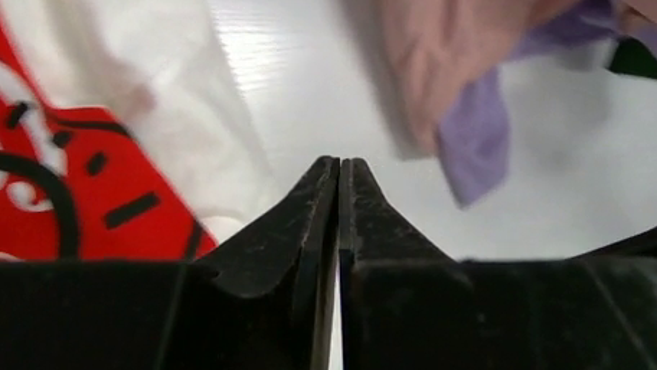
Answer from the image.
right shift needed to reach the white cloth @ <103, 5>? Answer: No
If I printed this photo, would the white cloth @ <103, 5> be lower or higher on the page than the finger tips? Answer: In the photo, the white cloth @ <103, 5> appears higher than the finger tips.
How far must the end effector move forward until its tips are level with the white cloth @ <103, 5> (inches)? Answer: I'd say 4.0 inches.
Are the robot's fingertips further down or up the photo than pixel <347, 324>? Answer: In the photo, the robot's fingertips appear further up.
